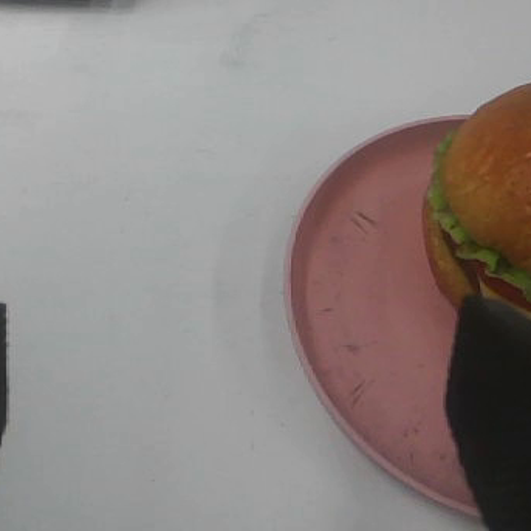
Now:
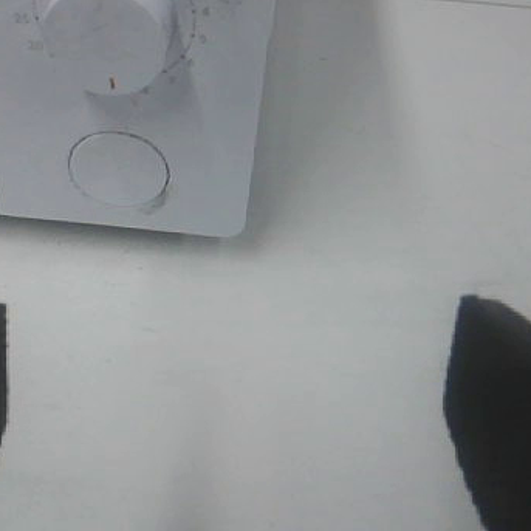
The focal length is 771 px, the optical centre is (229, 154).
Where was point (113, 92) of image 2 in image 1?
out of view
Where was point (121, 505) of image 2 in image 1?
[46, 121]
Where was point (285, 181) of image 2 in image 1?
out of view
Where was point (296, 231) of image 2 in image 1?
out of view
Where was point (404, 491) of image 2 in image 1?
[186, 110]
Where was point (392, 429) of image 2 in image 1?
[187, 86]
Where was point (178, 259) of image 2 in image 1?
[85, 15]
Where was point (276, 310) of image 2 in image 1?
[137, 37]
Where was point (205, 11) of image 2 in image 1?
out of view
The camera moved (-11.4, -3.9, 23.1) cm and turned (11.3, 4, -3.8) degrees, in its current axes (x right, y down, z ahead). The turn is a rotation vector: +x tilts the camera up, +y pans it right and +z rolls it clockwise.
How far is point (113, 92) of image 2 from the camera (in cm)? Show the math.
Match in image 1: out of view, so can't triangulate
Estimated depth ≈ 23.1 cm
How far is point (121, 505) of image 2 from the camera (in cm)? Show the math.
Match in image 1: (46, 121)
Lens distortion: small
With the camera's turn undone = (46, 121) rotated by (-11.3, -4, 3.8) degrees = (-17, 260)
Shift in y = 260 - 505 = -245 px
Pixels from centre = 260 - 154 = 106 px
Depth = (focal length · move down - pixels from centre · move ahead) / shift = (771 · (-3.9) - 106 · 23.1) / (-245) = (-3006.9 - 2448.6) / (-245) = -5455.5 / (-245) = 22.3 cm
